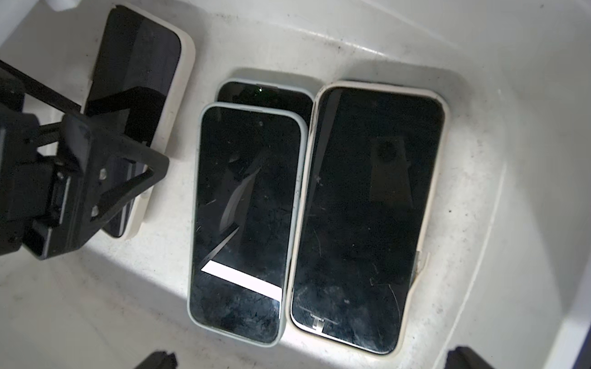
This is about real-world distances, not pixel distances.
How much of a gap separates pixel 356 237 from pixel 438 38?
12.0 cm

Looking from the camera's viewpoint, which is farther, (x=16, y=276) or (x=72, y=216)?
(x=16, y=276)

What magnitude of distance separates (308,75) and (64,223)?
16.1 centimetres

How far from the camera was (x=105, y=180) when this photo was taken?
190 mm

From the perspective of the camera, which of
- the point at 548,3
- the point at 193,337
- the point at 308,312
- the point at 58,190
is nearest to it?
the point at 548,3

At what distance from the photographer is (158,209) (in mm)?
251

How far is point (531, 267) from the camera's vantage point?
0.430ft

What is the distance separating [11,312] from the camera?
0.754ft

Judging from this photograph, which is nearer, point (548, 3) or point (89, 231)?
point (548, 3)

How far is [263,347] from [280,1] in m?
0.229

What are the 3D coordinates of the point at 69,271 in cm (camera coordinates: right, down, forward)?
(-19.8, 7.2, 27.4)

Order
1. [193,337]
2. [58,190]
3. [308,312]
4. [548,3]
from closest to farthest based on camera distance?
[548,3] → [58,190] → [308,312] → [193,337]

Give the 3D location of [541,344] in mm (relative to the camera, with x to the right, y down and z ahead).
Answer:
(97, 59, 115)

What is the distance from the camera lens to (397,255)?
182 mm

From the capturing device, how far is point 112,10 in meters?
0.229

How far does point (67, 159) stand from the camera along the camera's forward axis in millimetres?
161

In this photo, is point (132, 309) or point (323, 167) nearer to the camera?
point (323, 167)

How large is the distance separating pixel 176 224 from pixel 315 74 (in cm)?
15.2

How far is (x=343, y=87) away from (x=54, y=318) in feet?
0.872

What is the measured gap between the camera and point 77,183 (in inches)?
6.35

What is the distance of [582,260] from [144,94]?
25.9 centimetres

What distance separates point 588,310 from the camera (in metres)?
0.104

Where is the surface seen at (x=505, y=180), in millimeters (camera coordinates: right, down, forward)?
(124, -2, 175)
